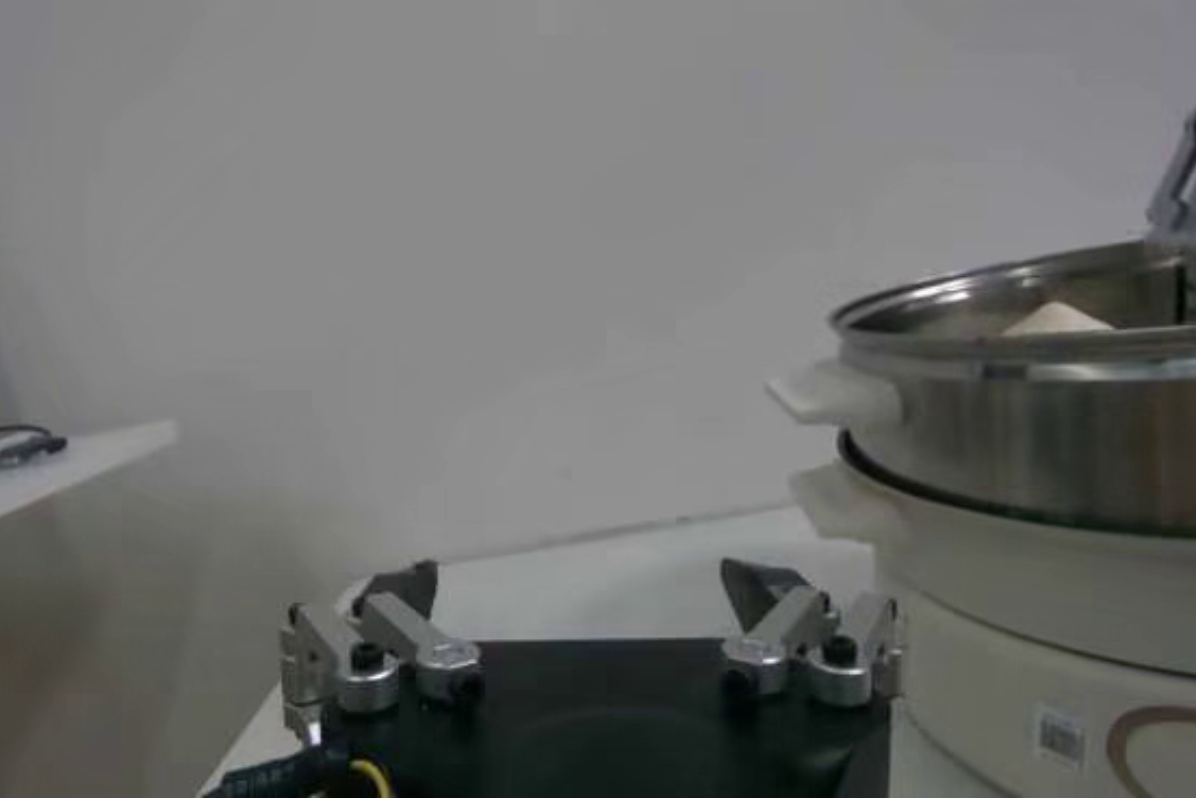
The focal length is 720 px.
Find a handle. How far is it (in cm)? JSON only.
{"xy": [833, 395], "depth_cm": 32.5}
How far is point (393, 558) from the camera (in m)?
0.744
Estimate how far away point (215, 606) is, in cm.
76.1
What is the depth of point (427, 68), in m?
0.642
